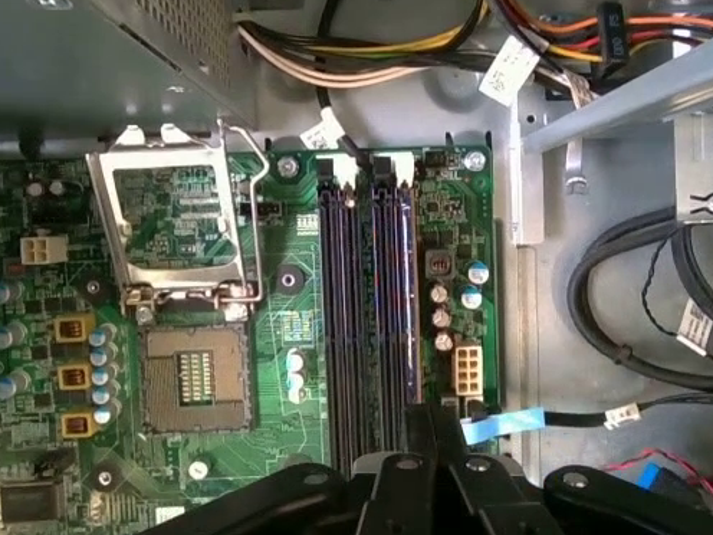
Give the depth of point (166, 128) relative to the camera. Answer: Around 18.9 centimetres
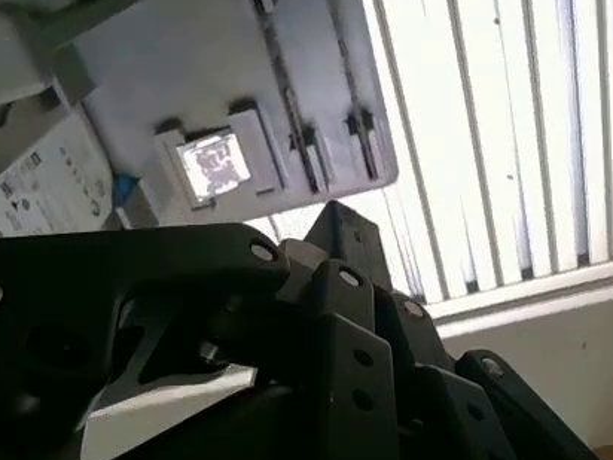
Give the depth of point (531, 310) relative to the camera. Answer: Around 42.2 centimetres
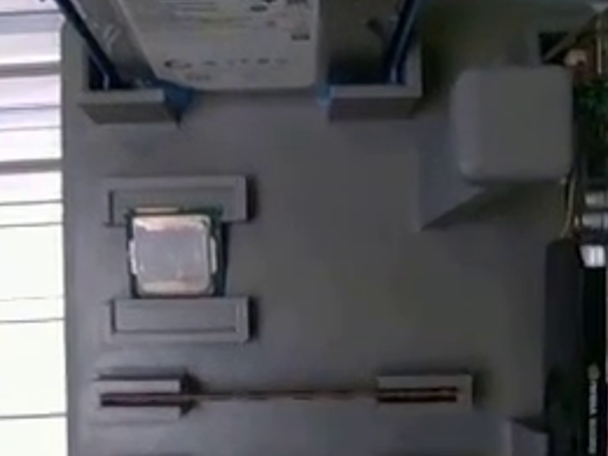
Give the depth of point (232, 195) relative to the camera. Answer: Around 35.8 centimetres
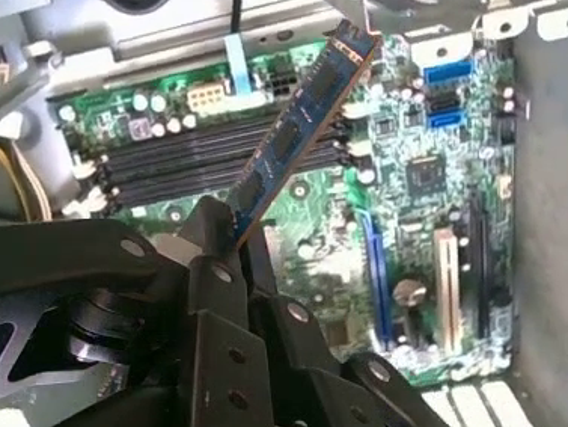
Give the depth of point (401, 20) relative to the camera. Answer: Around 20.8 centimetres
